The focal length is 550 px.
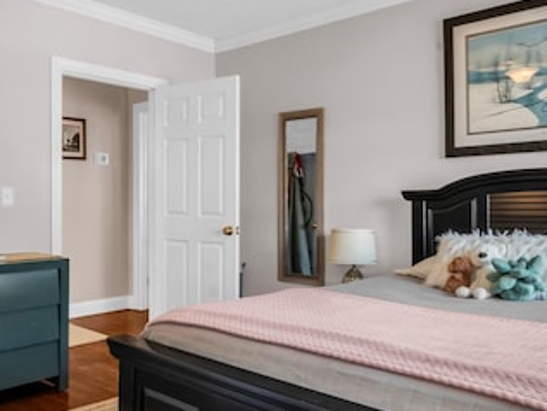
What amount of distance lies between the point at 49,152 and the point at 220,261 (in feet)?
4.56

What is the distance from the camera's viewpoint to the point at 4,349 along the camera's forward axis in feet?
10.1

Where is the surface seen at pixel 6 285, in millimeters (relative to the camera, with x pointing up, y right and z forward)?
(-451, -1500, 3064)

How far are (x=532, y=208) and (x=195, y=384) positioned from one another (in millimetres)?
2248

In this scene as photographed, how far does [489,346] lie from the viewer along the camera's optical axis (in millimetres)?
1504

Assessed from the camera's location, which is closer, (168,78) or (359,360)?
(359,360)

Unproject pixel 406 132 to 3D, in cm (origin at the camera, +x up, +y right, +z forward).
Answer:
(49, 88, 366)

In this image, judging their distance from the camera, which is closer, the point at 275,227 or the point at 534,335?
the point at 534,335

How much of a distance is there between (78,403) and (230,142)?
75.9 inches

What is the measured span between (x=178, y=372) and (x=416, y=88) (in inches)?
104

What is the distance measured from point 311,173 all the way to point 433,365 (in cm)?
293

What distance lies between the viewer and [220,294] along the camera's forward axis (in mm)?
3896

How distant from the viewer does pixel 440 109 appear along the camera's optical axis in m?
3.50

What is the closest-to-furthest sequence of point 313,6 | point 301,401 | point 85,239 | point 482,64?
point 301,401
point 482,64
point 313,6
point 85,239

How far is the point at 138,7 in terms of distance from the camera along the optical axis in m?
4.05

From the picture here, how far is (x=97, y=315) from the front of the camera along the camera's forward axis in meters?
5.38

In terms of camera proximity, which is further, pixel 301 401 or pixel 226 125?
pixel 226 125

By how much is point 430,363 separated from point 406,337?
0.81ft

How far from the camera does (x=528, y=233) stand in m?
3.01

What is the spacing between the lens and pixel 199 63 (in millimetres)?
4829

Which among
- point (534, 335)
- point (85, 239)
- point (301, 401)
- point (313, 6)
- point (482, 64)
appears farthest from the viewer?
point (85, 239)

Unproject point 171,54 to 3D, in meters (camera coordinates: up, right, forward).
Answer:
(1.26, -0.85, 4.57)

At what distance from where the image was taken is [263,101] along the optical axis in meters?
4.55
